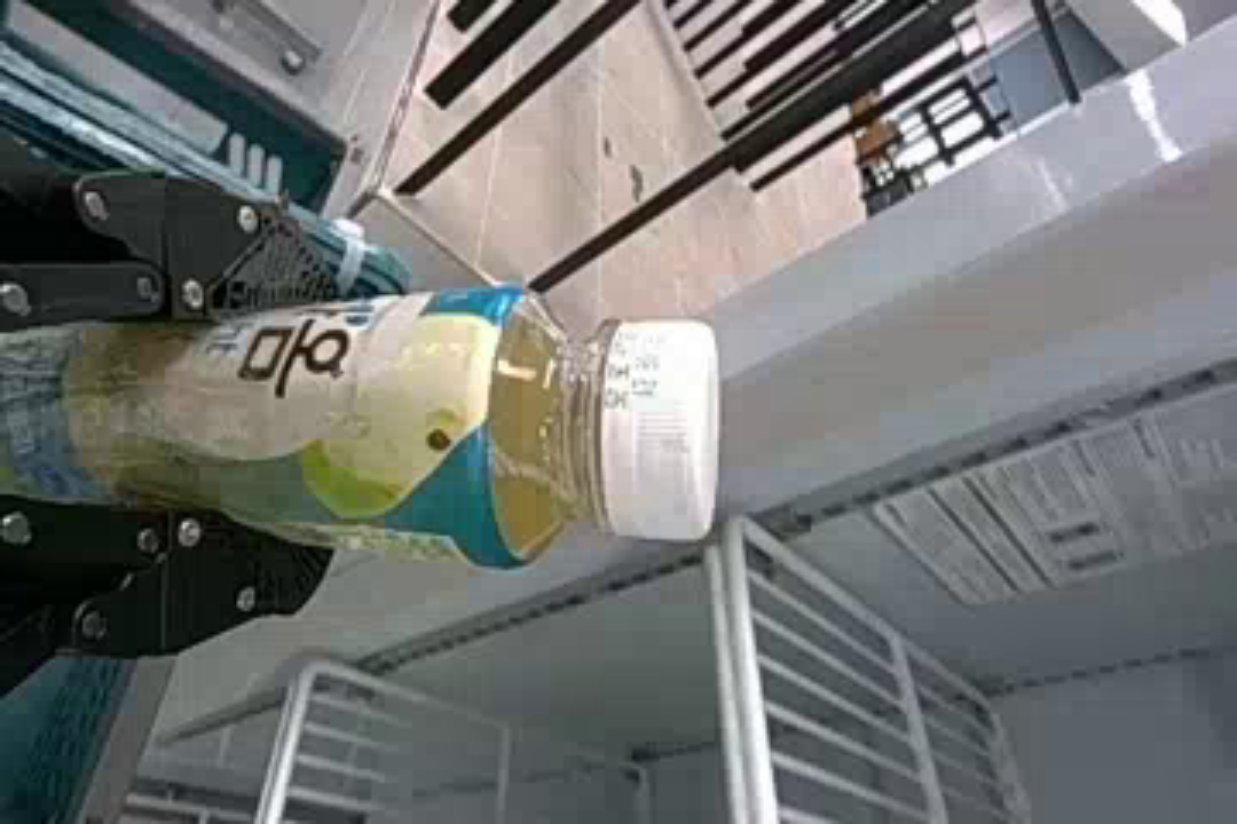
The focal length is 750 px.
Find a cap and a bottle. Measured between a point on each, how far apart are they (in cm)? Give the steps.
Cap: at (661, 369), depth ≈ 13.1 cm
Bottle: at (410, 424), depth ≈ 13.0 cm
Gap across the image ≈ 4.5 cm
Depth gap = 13.1 − 13.0 = 0.1 cm
Total distance = √(gap across the image² + depth gap²) = √(4.5² + 0.1²) = 4.5 cm
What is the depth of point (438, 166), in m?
1.181
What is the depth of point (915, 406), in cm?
25.9
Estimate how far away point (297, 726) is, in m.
0.412
